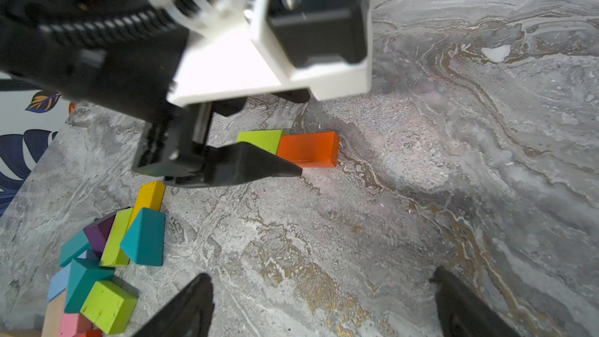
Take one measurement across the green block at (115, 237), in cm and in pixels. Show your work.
Actual size ≈ 6.3 cm
Opposite edges: (113, 266), (117, 212)
Apparent size = sqrt((117 - 113)^2 + (266 - 212)^2) = 54 px
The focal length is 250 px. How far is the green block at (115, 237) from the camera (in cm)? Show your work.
Depth = focal length * actual size / apparent size = 250 * 6.3 / 54 = 29.2 cm
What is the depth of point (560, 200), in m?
0.161
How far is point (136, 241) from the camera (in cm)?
26.0
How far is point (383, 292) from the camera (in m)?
0.179
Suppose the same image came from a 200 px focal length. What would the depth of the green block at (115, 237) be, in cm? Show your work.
Depth = focal length * actual size / apparent size = 200 * 6.3 / 54 = 23.3 cm
